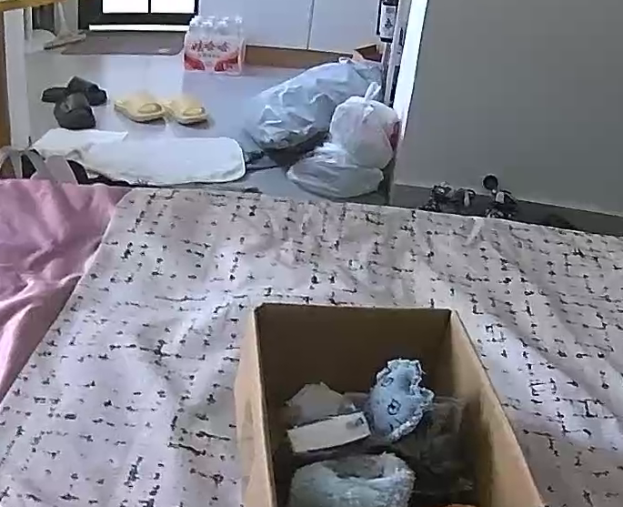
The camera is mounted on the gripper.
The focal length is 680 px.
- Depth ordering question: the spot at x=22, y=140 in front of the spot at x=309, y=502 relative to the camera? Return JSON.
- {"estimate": false}
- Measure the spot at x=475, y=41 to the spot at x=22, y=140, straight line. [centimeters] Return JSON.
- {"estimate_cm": 130}
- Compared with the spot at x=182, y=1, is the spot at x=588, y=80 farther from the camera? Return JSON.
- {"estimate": false}
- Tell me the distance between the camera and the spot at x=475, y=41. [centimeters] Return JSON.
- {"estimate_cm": 163}
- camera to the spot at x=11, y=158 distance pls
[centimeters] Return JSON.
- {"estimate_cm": 114}
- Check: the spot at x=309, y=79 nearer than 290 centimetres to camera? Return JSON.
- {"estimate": true}
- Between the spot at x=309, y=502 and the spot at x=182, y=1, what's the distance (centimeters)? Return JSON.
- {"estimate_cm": 322}
